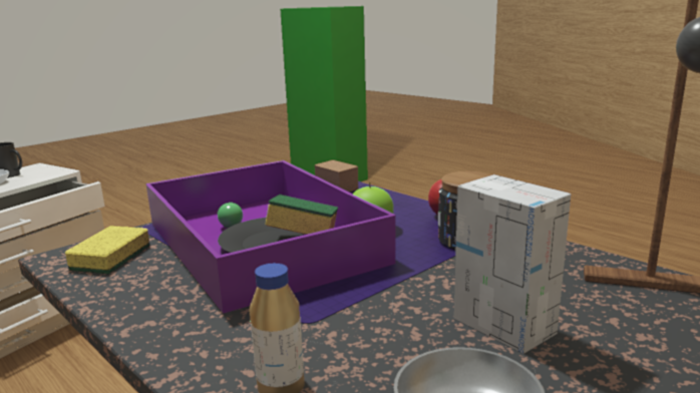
Operator: How much more depth does the spot at pixel (236, 176) have than the bottle @ (276, 334)?
Robot: 55 centimeters
Operator: How much more depth does the sponge @ (300, 215) have than the spot at pixel (500, 266)?
Robot: 26 centimeters
Operator: How much more depth does the ball @ (230, 215) have than the spot at pixel (366, 319)?
Robot: 27 centimeters
Operator: Compute the depth of the spot at pixel (557, 274) in camera coordinates.
Robot: 62 centimeters
Operator: In this picture, how far from the camera is the spot at pixel (257, 234)?
Robot: 96 centimeters
Operator: How far from the camera would you say the spot at pixel (88, 224) is?
Robot: 189 centimeters
